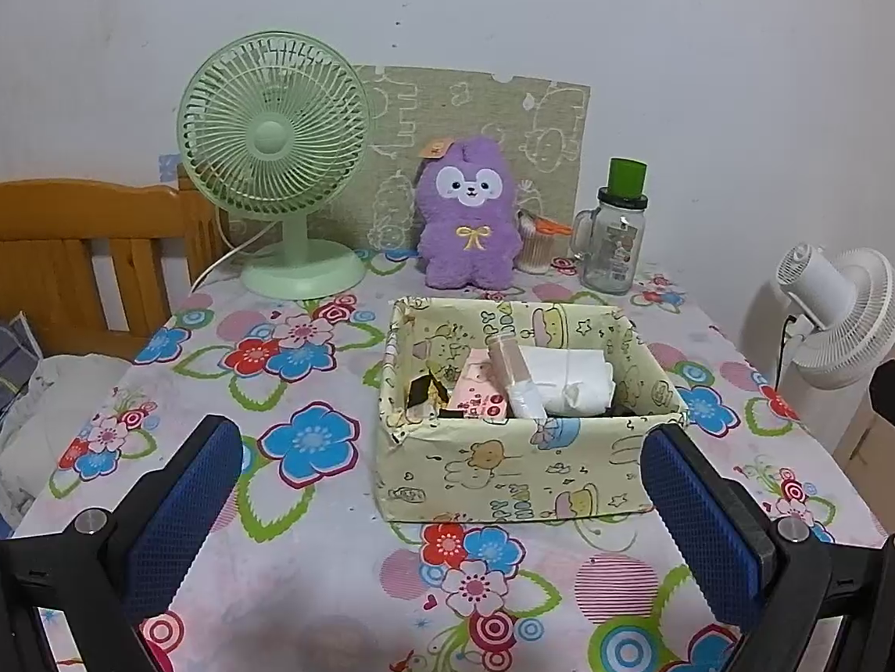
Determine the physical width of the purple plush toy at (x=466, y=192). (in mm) 125 millimetres.
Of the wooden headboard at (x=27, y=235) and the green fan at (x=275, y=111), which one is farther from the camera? The wooden headboard.
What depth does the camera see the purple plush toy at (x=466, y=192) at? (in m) 0.636 metres.
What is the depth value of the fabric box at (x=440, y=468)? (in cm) 26.5 centimetres.
